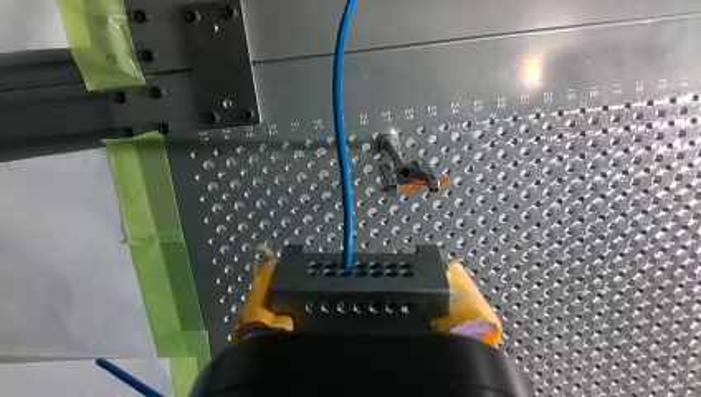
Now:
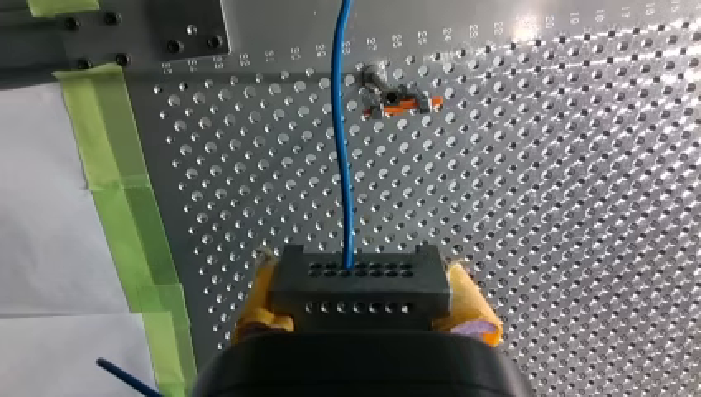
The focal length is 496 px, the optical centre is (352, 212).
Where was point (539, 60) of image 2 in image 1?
[539, 131]
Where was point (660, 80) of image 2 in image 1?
[651, 148]
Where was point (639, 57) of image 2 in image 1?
[630, 128]
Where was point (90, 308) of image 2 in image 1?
[120, 352]
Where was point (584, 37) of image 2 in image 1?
[580, 110]
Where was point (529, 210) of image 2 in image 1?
[533, 266]
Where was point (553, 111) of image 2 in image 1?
[552, 176]
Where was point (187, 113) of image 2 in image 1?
[220, 175]
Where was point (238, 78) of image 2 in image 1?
[267, 145]
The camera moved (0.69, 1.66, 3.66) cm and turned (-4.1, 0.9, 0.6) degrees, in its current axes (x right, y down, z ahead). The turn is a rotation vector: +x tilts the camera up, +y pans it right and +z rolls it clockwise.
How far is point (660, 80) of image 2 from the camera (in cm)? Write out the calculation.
Same point in image 1: (651, 148)
Lens distortion: small
Corrected for the turn = (651, 148) rotated by (4.1, -0.9, -0.6) degrees = (643, 109)
Shift in y = 109 − 80 = 29 px
Pixels from centre = 109 − 212 = -103 px
Depth = (focal length × move down − pixels from centre × move ahead) ÷ shift = (496 × 1.66 − (-103) × 3.66) ÷ 29 = (823.36 − (-376.98)) ÷ 29 = 1200.34 ÷ 29 = 41.4 cm
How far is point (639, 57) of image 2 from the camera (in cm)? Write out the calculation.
Same point in image 1: (630, 128)
Lens distortion: small
Corrected for the turn = (630, 128) rotated by (4.1, -0.9, -0.6) degrees = (623, 89)
Shift in y = 89 − 57 = 32 px
Pixels from centre = 89 − 212 = -123 px
Depth = (focal length × move down − pixels from centre × move ahead) ÷ shift = (496 × 1.66 − (-123) × 3.66) ÷ 32 = (823.36 − (-450.18)) ÷ 32 = 1273.54 ÷ 32 = 39.8 cm
